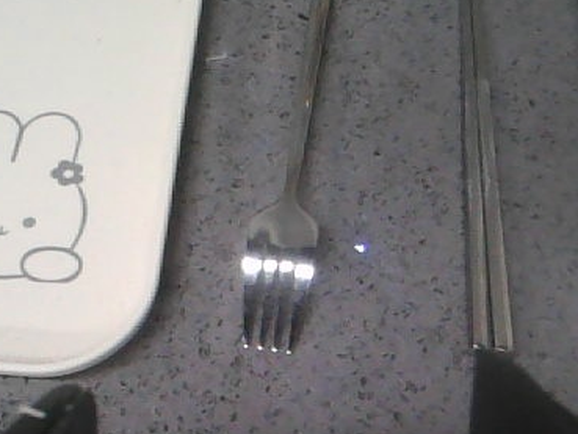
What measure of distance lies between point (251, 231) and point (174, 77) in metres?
0.07

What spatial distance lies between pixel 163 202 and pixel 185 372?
0.06 meters

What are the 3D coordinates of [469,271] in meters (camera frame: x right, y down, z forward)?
(0.062, 0.019, 0.267)

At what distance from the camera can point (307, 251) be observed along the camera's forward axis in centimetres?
27.0

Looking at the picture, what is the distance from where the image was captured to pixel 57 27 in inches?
12.46

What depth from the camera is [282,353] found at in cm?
25.2

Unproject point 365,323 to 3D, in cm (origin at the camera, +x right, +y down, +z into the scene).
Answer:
(2.6, 3.6, 25.8)

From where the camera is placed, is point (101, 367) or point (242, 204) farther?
point (242, 204)

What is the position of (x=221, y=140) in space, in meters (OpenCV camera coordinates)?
(-0.026, -0.029, 0.293)

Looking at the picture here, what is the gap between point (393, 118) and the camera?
300 millimetres

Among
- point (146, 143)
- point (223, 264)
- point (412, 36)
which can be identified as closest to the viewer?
point (223, 264)

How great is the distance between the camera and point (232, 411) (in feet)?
0.79

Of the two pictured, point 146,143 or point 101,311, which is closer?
point 101,311

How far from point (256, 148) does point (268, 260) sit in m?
0.05

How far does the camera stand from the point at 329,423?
0.24 m

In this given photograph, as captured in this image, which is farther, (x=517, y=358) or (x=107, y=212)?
(x=107, y=212)

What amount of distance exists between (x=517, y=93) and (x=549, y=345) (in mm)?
105

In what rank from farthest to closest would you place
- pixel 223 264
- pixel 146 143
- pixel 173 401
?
pixel 146 143, pixel 223 264, pixel 173 401

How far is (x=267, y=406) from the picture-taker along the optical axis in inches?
9.57

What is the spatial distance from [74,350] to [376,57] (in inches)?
6.49

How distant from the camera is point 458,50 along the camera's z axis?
31.8cm

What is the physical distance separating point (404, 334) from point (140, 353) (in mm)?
87

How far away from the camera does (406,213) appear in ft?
0.92
